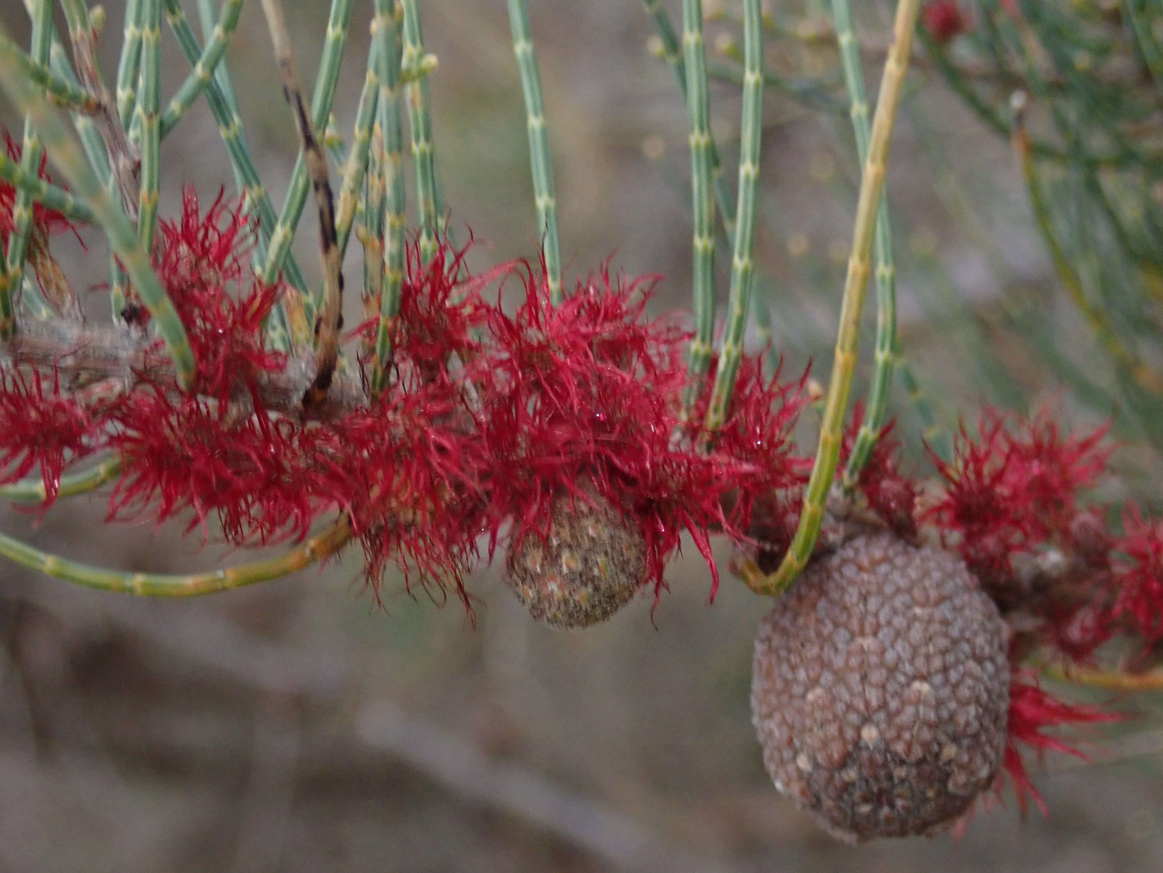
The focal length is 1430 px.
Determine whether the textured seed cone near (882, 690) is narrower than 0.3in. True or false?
False.
